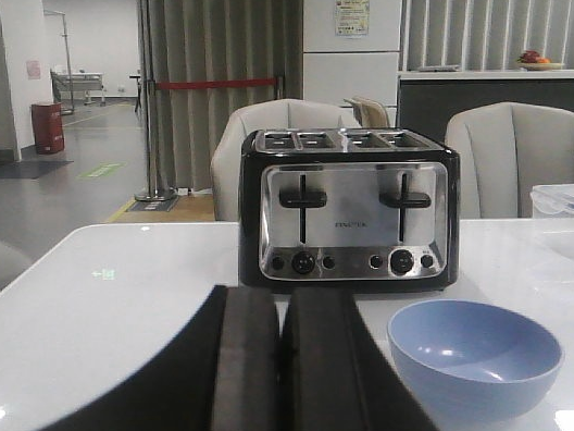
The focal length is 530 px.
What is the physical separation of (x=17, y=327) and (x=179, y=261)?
0.232 m

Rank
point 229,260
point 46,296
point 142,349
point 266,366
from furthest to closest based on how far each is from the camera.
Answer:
1. point 229,260
2. point 46,296
3. point 142,349
4. point 266,366

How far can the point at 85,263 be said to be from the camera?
2.471ft

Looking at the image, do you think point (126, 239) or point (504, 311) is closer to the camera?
point (504, 311)

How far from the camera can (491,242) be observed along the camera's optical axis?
83.0cm

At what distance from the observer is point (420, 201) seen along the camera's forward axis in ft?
1.944

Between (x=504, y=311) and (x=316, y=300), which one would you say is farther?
(x=504, y=311)

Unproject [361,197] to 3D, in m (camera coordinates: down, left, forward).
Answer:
(-0.020, -0.084, 0.602)

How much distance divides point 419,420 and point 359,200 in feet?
1.749

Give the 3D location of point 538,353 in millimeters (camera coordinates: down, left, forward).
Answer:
(113, -207, 446)

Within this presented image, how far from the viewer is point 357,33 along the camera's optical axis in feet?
10.576

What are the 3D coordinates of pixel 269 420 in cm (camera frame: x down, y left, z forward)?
(2.9, 0.3, 7.6)

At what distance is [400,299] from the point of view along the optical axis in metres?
0.631

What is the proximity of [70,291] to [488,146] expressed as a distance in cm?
112.1

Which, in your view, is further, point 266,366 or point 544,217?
point 544,217

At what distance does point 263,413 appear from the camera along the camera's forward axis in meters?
0.078

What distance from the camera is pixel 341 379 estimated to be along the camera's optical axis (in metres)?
0.084

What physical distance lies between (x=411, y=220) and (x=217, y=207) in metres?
0.865

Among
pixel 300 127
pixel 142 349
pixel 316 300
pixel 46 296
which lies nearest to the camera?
pixel 316 300

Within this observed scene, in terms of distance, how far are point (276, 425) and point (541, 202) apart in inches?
33.22

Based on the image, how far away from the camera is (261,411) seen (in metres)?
0.078

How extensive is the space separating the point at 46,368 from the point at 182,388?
483mm

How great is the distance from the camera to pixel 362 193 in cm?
60.1
